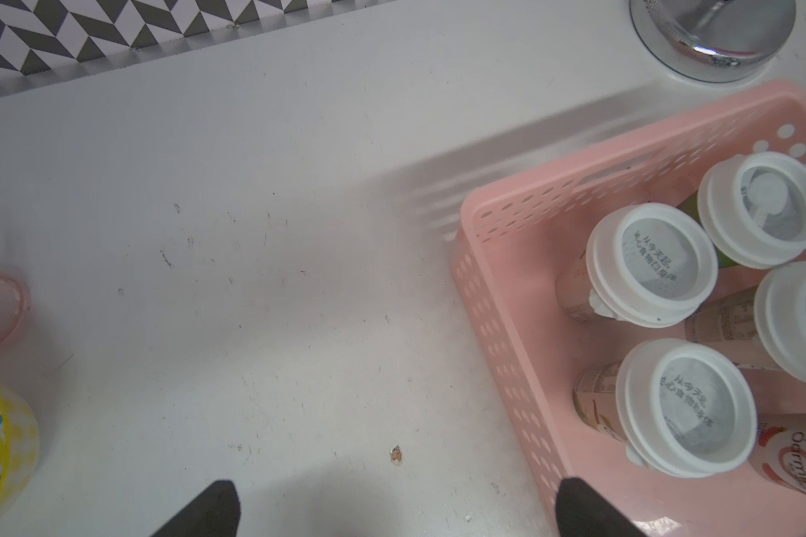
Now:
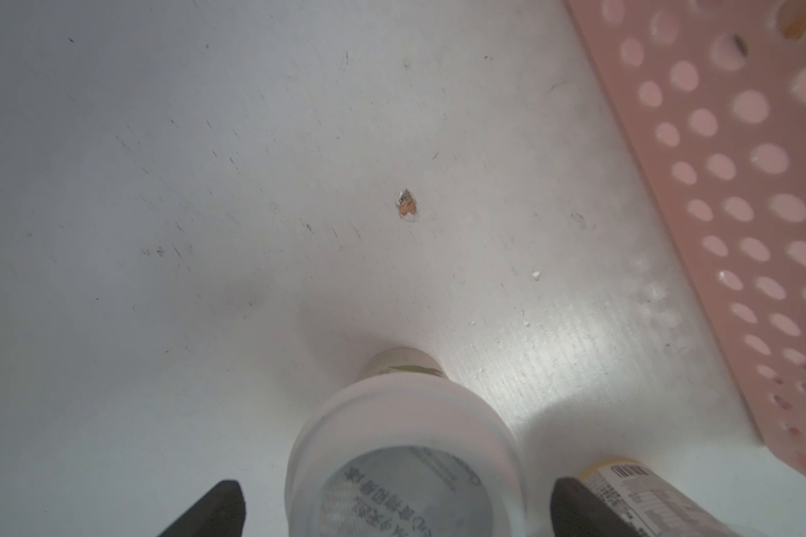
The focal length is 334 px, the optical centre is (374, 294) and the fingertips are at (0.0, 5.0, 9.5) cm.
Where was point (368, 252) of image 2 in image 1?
[368, 478]
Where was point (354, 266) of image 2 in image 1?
[356, 485]
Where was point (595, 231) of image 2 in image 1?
[505, 497]
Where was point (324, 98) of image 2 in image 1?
[362, 385]
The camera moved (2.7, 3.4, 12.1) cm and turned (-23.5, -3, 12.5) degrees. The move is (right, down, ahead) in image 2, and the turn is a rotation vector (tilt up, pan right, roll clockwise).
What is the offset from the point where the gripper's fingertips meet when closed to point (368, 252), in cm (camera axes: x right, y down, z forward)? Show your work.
Same point in image 1: (368, 478)
Lens distortion: small, but non-square pixels can throw off triangulation
Depth by eye ≈ 15.1 cm
Right of the camera = (x − centre x) × depth ÷ focal length = (368 − 374) × 15.1 ÷ 334 = -0.3 cm
Down from the camera = (y − centre y) × depth ÷ focal length = (252 − 294) × 15.1 ÷ 334 = -1.9 cm
Offset = (right, down, depth) − fingertips = (-0.3, -1.9, 15.1) − (0.0, 5.0, 9.5) = (-0.3, -6.9, 5.6) cm
Between the fingers? no
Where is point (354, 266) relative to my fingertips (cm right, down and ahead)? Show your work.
Same point in image 1: (356, 485)
Lens distortion: small, but non-square pixels can throw off triangulation
Depth by eye ≈ 15.3 cm
Right of the camera = (x − centre x) × depth ÷ focal length = (354 − 374) × 15.3 ÷ 334 = -0.9 cm
Down from the camera = (y − centre y) × depth ÷ focal length = (266 − 294) × 15.3 ÷ 334 = -1.3 cm
Offset = (right, down, depth) − fingertips = (-0.9, -1.3, 15.3) − (0.0, 5.0, 9.5) = (-0.9, -6.3, 5.8) cm
Between the fingers? no
